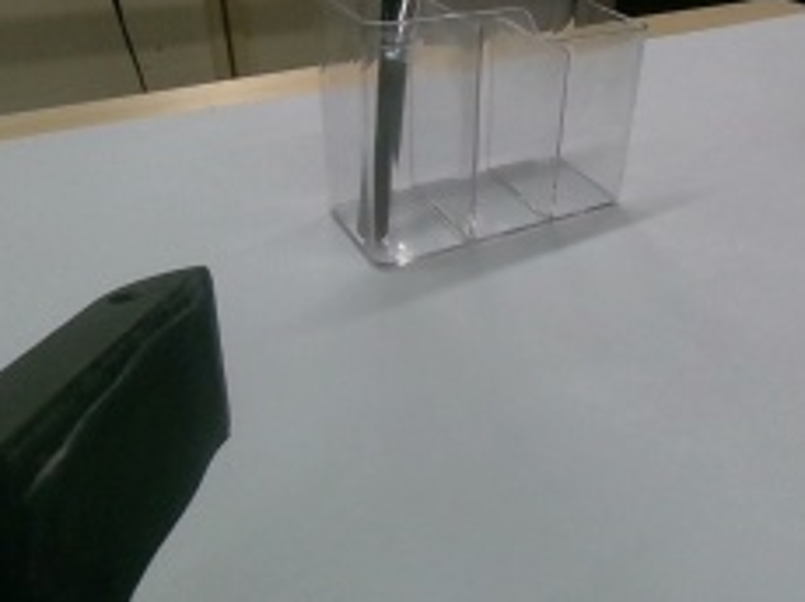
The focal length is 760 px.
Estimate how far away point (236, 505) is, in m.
0.208
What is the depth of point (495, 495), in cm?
21.6
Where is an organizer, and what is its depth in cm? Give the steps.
Position in the image: (502, 145)
Edge pixels: (326, 125), (633, 100)
Size in pixels = sqrt((633 - 326)**2 + (125 - 100)**2) = 308 px
Actual size ~ 13.1 cm
Distance = focal length * actual size / size in pixels = 760 * 13.1 / 308 = 32.3 cm
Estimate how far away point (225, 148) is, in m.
0.391
